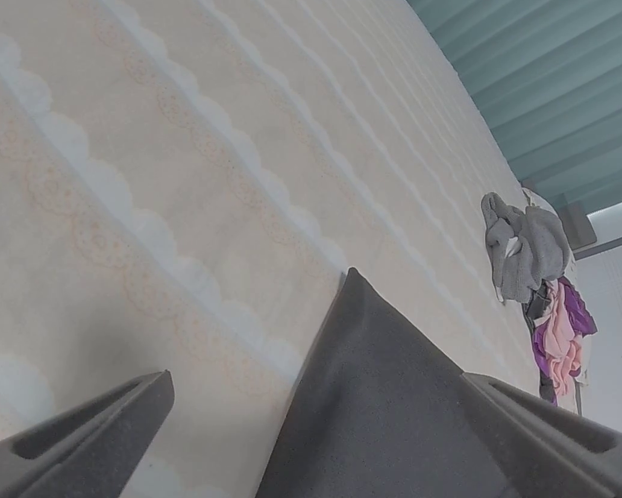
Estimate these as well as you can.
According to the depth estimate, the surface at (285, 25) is 24.7 centimeters from the camera.
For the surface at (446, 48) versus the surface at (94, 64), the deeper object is the surface at (446, 48).
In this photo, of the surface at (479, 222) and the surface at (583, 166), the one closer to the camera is the surface at (479, 222).
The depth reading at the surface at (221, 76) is 17.6 centimeters.
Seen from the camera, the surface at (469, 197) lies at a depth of 47.1 centimeters.
